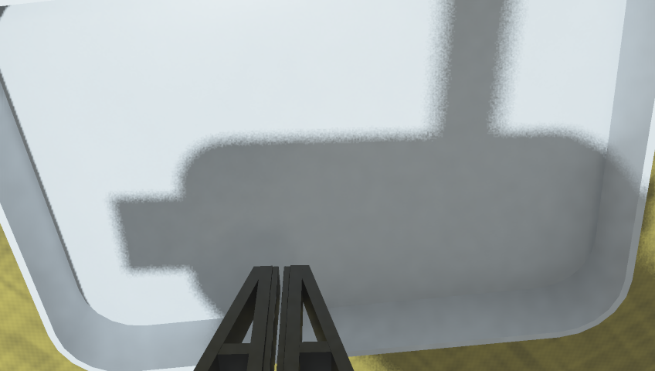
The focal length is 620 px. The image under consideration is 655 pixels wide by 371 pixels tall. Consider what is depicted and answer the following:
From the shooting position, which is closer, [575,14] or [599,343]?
[575,14]

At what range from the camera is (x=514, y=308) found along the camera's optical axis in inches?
7.82

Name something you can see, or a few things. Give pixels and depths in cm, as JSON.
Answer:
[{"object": "tray", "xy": [324, 166], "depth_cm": 18.2}]

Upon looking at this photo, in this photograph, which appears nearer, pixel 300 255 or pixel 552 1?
pixel 552 1

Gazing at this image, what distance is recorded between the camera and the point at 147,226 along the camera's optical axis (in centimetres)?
19.1

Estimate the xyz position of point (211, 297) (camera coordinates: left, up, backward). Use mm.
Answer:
(39, -37, -205)

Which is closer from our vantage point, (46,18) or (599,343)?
(46,18)

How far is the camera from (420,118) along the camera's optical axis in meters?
0.176

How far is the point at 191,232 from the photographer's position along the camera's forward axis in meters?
0.192

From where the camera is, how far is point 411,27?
0.163 m

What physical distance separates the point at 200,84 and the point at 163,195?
1.49 inches

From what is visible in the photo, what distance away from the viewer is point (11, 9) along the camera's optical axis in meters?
0.158

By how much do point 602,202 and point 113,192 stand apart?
5.84 inches

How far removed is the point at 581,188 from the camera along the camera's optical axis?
0.188m

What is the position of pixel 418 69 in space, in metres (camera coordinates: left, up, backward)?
(-0.025, 0.032, -0.169)

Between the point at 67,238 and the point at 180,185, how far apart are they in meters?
0.041

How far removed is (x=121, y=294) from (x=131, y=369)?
0.025m

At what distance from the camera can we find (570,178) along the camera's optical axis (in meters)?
0.186
